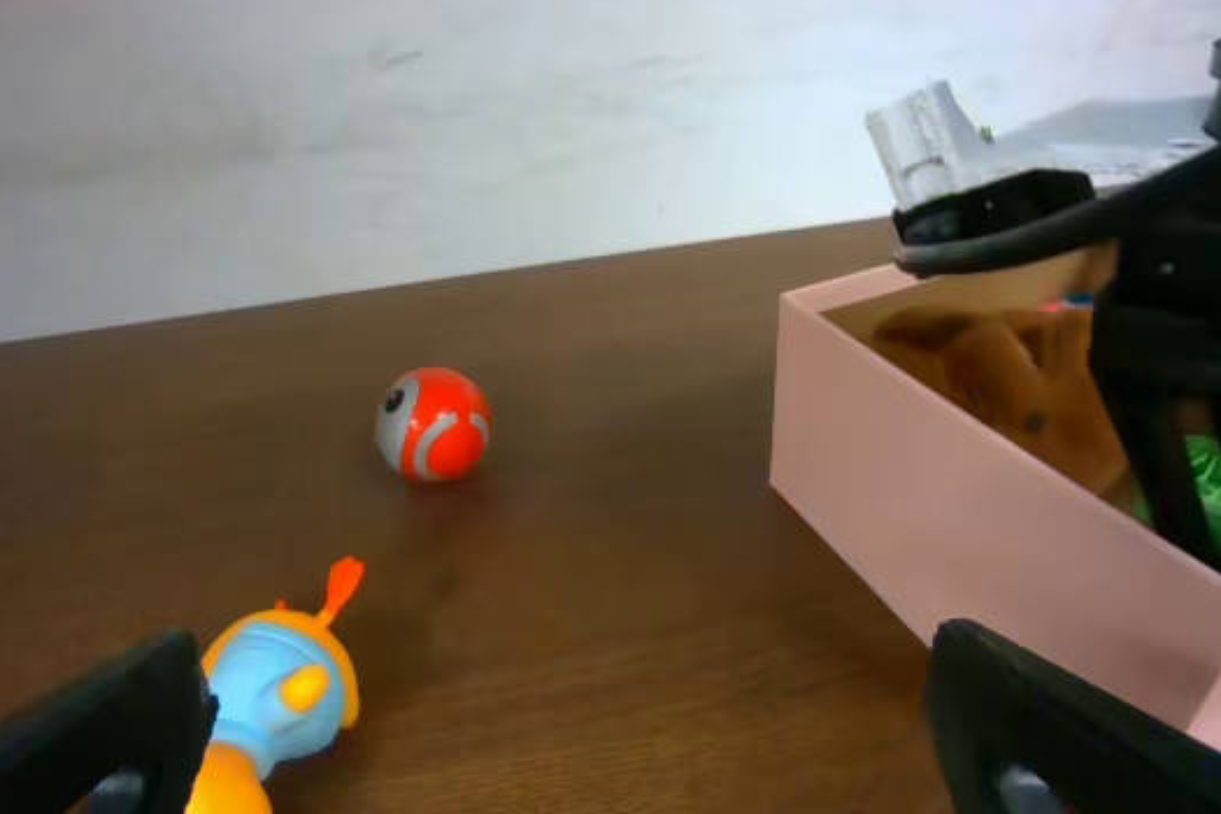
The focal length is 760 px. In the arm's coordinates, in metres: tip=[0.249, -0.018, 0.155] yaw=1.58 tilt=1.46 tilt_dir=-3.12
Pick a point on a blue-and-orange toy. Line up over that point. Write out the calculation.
Blue-and-orange toy: pixel (280, 670)
Going straight down, the gripper lands: below the picture
Offset right in the picture ≈ -0.109 m
Offset up in the picture ≈ 0.095 m
Picture right, in the arm's axes = (cos(yaw), sin(yaw)) = (cos(1.58), sin(1.58)) = (-0.009, 1.000)
Picture up, in the arm's axes = (-sin(yaw), cos(yaw)) = (-1.000, -0.009)
Move = offset right × picture right + offset up × picture up = -0.109 × (-0.009, 1.000) + 0.095 × (-1.000, -0.009) = (-0.094, -0.110) m
New position = tip + move = (0.249, -0.018) + (-0.094, -0.110) = (0.155, -0.128) m
Distance to move = √((-0.094)² + (-0.110)²) = 0.145 m
Lined up before moving (within 0.02 m)? 0.145 ≥ 0.02, so no
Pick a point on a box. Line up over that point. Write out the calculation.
Box: pixel (961, 526)
Going straight down, the gripper lands: below the picture
Offset right in the picture ≈ 0.118 m
Offset up in the picture ≈ 0.128 m
Picture right, in the arm's axes = (cos(yaw), sin(yaw)) = (cos(1.58), sin(1.58)) = (-0.009, 1.000)
Picture up, in the arm's axes = (-sin(yaw), cos(yaw)) = (-1.000, -0.009)
Move = offset right × picture right + offset up × picture up = 0.118 × (-0.009, 1.000) + 0.128 × (-1.000, -0.009) = (-0.129, 0.117) m
New position = tip + move = (0.249, -0.018) + (-0.129, 0.117) = (0.120, 0.099) m
Distance to move = √((-0.129)² + 0.117²) = 0.174 m
Lined up before moving (within 0.02 m)? 0.174 ≥ 0.02, so no
